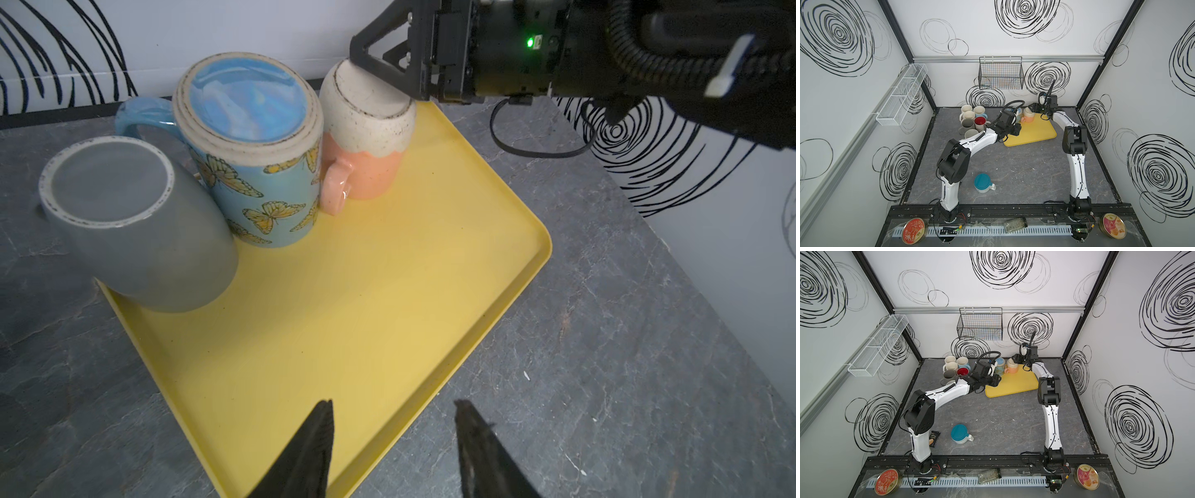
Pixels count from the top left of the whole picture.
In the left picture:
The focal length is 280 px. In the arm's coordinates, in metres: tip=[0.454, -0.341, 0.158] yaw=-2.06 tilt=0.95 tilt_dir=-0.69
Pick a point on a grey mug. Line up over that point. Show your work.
Grey mug: pixel (142, 242)
Going straight down, the gripper lands at: (342, 406)
Offset right in the picture: about -0.117 m
Offset up in the picture: about 0.074 m
Picture right, in the arm's axes = (cos(yaw), sin(yaw)) = (cos(-2.06), sin(-2.06)) = (-0.470, -0.883)
Picture up, in the arm's axes = (-sin(yaw), cos(yaw)) = (0.883, -0.470)
Move = offset right * picture right + offset up * picture up = -0.117 * (-0.470, -0.883) + 0.074 * (0.883, -0.470) = (0.120, 0.069) m
Goal = tip + move = (0.454, -0.341) + (0.120, 0.069) = (0.574, -0.272) m
Distance to move = sqrt(0.120^2 + 0.069^2) = 0.138 m
Lined up before moving (within 0.02 m)? 0.138 >= 0.02, so no
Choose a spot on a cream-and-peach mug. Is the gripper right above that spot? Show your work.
Cream-and-peach mug: pixel (370, 147)
Going straight down, the gripper lands at: (342, 406)
Offset right in the picture: about 0.001 m
Offset up in the picture: about 0.183 m
Picture right, in the arm's axes = (cos(yaw), sin(yaw)) = (cos(-2.06), sin(-2.06)) = (-0.470, -0.883)
Picture up, in the arm's axes = (-sin(yaw), cos(yaw)) = (0.883, -0.470)
Move = offset right * picture right + offset up * picture up = 0.001 * (-0.470, -0.883) + 0.183 * (0.883, -0.470) = (0.161, -0.087) m
Goal = tip + move = (0.454, -0.341) + (0.161, -0.087) = (0.615, -0.428) m
Distance to move = sqrt(0.161^2 + (-0.087)^2) = 0.183 m
Lined up (within 0.02 m)? 0.183 >= 0.02, so no
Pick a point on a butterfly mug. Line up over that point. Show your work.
Butterfly mug: pixel (258, 172)
Going straight down, the gripper lands at: (342, 406)
Offset right in the picture: about -0.069 m
Offset up in the picture: about 0.117 m
Picture right, in the arm's axes = (cos(yaw), sin(yaw)) = (cos(-2.06), sin(-2.06)) = (-0.470, -0.883)
Picture up, in the arm's axes = (-sin(yaw), cos(yaw)) = (0.883, -0.470)
Move = offset right * picture right + offset up * picture up = -0.069 * (-0.470, -0.883) + 0.117 * (0.883, -0.470) = (0.136, 0.006) m
Goal = tip + move = (0.454, -0.341) + (0.136, 0.006) = (0.590, -0.335) m
Distance to move = sqrt(0.136^2 + 0.006^2) = 0.136 m
Lined up before moving (within 0.02 m)? 0.136 >= 0.02, so no
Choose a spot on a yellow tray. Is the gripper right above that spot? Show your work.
Yellow tray: pixel (366, 323)
Going straight down, the gripper lands at: (342, 406)
Offset right in the picture: about 0.016 m
Offset up in the picture: about 0.062 m
Picture right, in the arm's axes = (cos(yaw), sin(yaw)) = (cos(-2.06), sin(-2.06)) = (-0.470, -0.883)
Picture up, in the arm's axes = (-sin(yaw), cos(yaw)) = (0.883, -0.470)
Move = offset right * picture right + offset up * picture up = 0.016 * (-0.470, -0.883) + 0.062 * (0.883, -0.470) = (0.047, -0.043) m
Goal = tip + move = (0.454, -0.341) + (0.047, -0.043) = (0.501, -0.384) m
Distance to move = sqrt(0.047^2 + (-0.043)^2) = 0.064 m
Lined up (within 0.02 m)? 0.064 >= 0.02, so no
